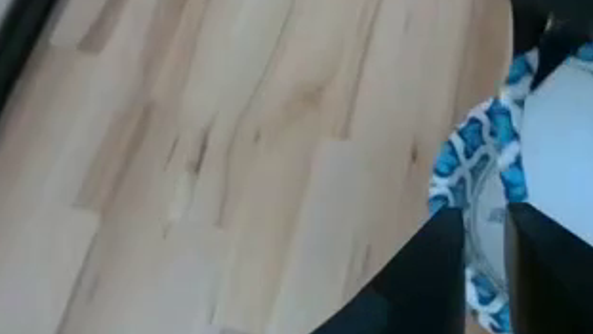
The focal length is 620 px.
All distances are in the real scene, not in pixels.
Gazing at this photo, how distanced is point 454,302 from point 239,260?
1.272 ft

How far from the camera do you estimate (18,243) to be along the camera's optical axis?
1.531 feet

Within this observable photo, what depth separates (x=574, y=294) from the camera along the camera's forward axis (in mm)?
67

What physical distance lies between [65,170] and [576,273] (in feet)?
1.487

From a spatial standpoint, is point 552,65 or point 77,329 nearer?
point 552,65

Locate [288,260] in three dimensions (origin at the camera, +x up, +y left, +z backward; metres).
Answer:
(-0.065, 0.003, -0.449)

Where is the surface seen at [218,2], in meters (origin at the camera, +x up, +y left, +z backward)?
(0.135, 0.061, -0.521)

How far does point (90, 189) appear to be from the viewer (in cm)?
47.5

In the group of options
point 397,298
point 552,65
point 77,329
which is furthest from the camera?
point 77,329

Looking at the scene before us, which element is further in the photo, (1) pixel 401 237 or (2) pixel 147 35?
(2) pixel 147 35

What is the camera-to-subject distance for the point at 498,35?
0.496 m

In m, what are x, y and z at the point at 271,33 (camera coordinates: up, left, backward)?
(0.108, 0.018, -0.508)

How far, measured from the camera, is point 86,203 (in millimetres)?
473

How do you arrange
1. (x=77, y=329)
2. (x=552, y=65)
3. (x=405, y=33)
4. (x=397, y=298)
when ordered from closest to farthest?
(x=397, y=298), (x=552, y=65), (x=77, y=329), (x=405, y=33)

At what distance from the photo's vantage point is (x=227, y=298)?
0.444 m

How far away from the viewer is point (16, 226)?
470mm

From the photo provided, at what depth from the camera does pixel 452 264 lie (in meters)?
0.079

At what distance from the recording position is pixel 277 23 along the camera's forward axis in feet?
1.676

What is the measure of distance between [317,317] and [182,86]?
0.666 feet

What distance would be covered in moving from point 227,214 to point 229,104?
0.087 metres

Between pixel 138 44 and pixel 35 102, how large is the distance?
3.29 inches

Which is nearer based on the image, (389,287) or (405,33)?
(389,287)

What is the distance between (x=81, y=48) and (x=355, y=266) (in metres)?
0.271
